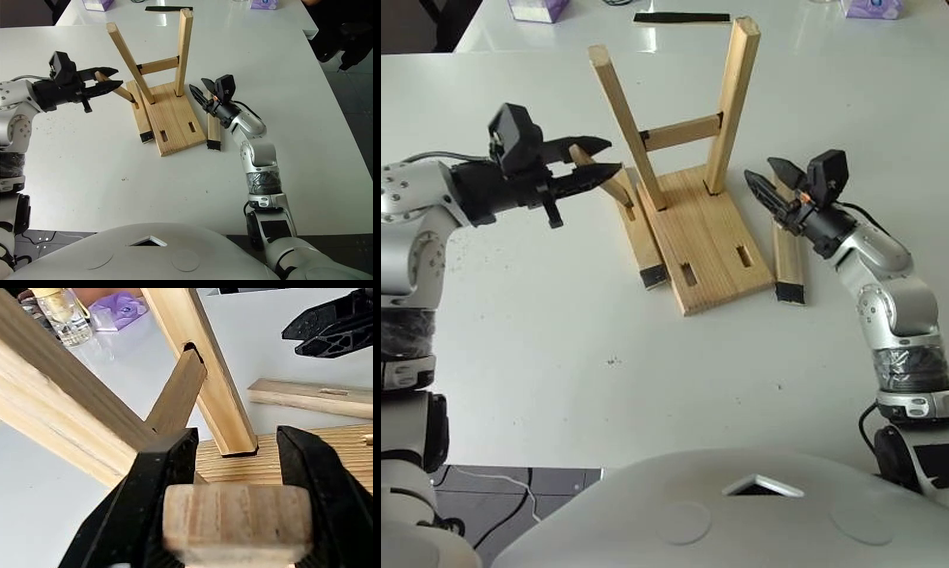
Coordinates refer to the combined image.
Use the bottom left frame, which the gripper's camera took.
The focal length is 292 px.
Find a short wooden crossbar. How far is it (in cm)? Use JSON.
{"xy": [238, 526], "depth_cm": 6.1}
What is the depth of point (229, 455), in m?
0.285
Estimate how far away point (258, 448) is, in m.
0.285
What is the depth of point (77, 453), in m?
0.136
